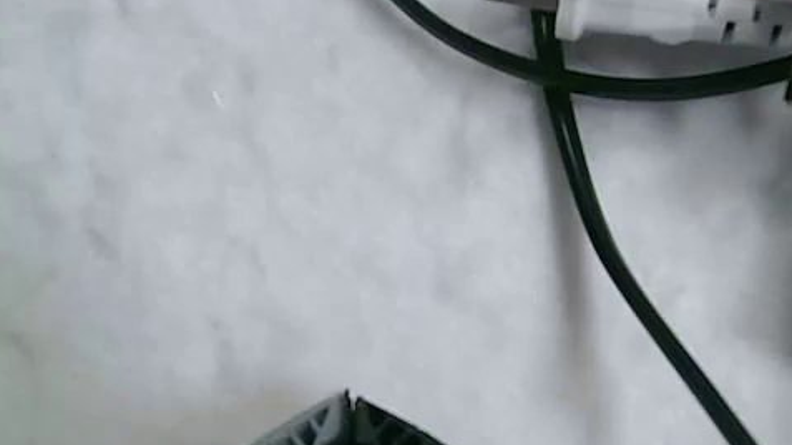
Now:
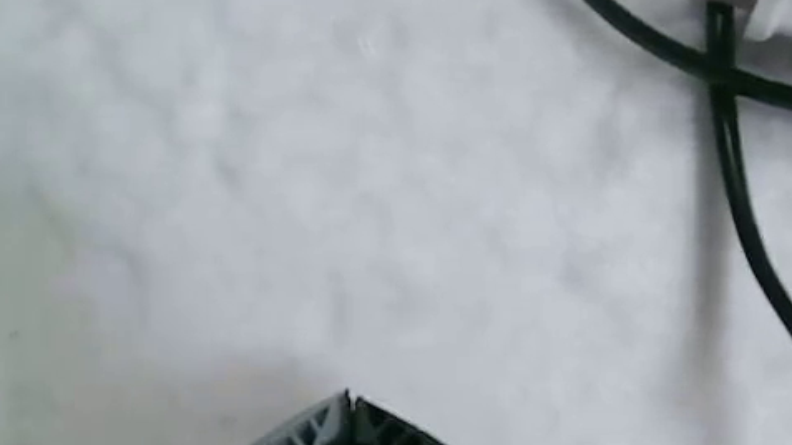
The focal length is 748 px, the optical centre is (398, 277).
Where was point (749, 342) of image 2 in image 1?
[615, 327]
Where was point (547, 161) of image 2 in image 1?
[405, 182]
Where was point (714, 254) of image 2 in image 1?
[572, 249]
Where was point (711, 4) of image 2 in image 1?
[534, 11]
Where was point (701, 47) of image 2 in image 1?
[531, 53]
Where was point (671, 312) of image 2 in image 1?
[539, 310]
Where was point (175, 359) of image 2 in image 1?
[78, 427]
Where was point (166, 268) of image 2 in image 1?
[58, 339]
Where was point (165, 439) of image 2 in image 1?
out of view
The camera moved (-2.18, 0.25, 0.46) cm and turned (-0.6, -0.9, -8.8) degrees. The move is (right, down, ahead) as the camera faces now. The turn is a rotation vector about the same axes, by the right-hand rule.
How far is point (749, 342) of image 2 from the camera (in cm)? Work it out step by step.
Same point in image 1: (615, 327)
Lens distortion: small
With the camera's turn undone = (615, 327) rotated by (0.6, 0.9, 8.8) degrees = (618, 353)
Disparity in x = 618 - 749 = -131 px
Pixels from centre = 618 - 398 = 220 px
Depth = (focal length × move right - pixels from centre × move ahead) / disparity = (748 × (-2.18) - 220 × 0.46) / (-131) = (-1630.64 - 101.2) / (-131) = -1731.84 / (-131) = 13.2 cm
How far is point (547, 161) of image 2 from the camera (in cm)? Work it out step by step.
Same point in image 1: (405, 182)
Lens distortion: small
With the camera's turn undone = (405, 182) rotated by (0.6, 0.9, 8.8) degrees = (432, 177)
Disparity in x = 432 - 547 = -115 px
Pixels from centre = 432 - 398 = 34 px
Depth = (focal length × move right - pixels from centre × move ahead) / disparity = (748 × (-2.18) - 34 × 0.46) / (-115) = (-1630.64 - 15.64) / (-115) = -1646.28 / (-115) = 14.3 cm
